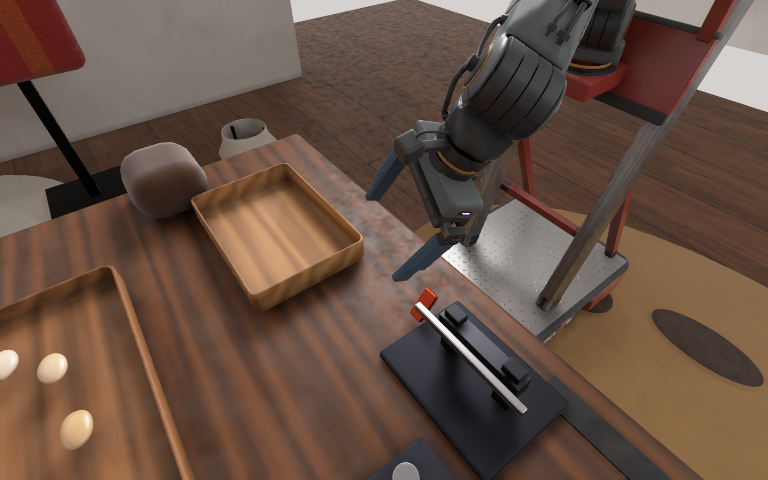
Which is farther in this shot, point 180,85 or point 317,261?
point 180,85

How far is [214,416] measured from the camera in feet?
1.825

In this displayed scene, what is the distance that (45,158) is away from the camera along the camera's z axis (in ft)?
8.168

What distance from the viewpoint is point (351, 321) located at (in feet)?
2.179

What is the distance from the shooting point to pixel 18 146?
2.474m

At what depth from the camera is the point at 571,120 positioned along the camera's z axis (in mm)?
2720

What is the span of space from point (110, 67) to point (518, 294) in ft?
9.033

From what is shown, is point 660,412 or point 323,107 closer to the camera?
point 660,412

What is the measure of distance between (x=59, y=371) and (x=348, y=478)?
1.337ft

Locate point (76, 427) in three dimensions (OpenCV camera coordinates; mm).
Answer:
(-366, 223, 482)

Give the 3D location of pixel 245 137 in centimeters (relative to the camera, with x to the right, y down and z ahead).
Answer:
(-89.6, -66.3, 262.1)

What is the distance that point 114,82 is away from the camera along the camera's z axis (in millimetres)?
2585

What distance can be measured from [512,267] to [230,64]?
2546 mm

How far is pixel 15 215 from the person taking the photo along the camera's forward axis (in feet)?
6.837

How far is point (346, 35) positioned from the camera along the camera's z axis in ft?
13.232

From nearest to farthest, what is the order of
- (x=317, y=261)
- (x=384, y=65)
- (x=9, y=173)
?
1. (x=317, y=261)
2. (x=9, y=173)
3. (x=384, y=65)

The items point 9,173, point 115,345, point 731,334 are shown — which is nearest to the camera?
point 115,345

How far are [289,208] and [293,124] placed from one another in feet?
6.725

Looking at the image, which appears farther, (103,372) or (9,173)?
(9,173)

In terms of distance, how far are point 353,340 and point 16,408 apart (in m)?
0.458

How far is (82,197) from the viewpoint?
2.151 meters

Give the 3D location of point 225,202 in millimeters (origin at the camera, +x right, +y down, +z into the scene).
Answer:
(-344, -81, 879)

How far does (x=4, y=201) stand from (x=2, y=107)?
0.595 metres
